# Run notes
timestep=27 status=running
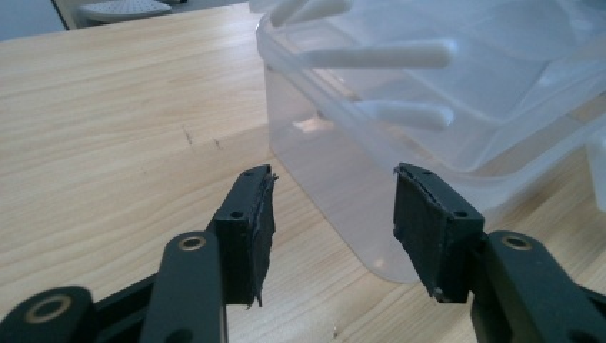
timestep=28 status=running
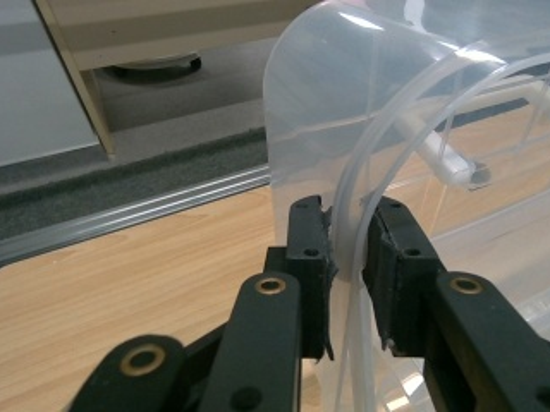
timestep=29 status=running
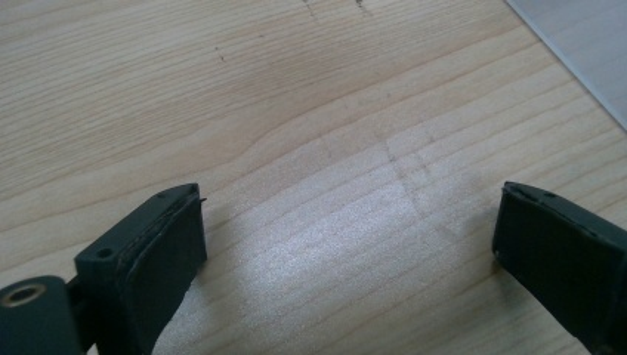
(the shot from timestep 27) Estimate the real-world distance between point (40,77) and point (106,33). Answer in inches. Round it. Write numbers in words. Five inches.
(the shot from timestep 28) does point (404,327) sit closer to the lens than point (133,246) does Yep.
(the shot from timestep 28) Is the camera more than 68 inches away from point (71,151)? Nope.
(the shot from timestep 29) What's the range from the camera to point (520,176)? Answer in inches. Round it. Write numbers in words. Four inches.
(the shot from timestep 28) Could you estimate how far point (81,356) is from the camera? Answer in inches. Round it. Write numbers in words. Thirteen inches.
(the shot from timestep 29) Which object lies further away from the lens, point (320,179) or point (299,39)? Point (299,39).
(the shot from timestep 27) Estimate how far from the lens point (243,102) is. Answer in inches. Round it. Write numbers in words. Thirteen inches.
